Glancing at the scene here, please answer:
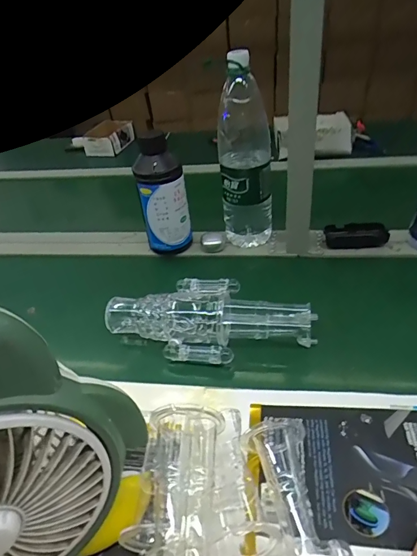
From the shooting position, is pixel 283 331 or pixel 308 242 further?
pixel 308 242

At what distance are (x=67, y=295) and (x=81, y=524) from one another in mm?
526

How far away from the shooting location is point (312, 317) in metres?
0.552

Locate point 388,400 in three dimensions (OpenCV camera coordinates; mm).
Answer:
(211, 143, 470)

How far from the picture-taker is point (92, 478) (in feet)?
1.107

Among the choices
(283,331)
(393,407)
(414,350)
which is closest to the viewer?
(393,407)

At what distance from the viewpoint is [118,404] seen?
350mm

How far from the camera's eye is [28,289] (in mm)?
825

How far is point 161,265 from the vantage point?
0.775 meters

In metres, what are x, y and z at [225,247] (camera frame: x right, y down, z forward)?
(0.034, -0.059, 0.784)

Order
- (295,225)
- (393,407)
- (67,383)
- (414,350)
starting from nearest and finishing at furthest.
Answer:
(67,383)
(393,407)
(295,225)
(414,350)

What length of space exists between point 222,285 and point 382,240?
0.335 m

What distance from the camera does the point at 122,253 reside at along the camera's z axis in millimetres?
809

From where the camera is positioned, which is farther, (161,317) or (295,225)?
(295,225)

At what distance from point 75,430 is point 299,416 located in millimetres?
270

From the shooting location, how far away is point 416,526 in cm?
37.2

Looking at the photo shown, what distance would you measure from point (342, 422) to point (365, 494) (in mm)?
77

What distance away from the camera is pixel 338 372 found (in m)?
1.346

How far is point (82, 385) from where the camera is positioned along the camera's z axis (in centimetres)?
32.6

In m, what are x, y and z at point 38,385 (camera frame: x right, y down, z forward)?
(-0.125, 0.079, 0.295)

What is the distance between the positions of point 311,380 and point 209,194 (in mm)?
794

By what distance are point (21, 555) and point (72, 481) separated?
0.075 m

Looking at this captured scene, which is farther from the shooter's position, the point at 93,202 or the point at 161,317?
the point at 93,202
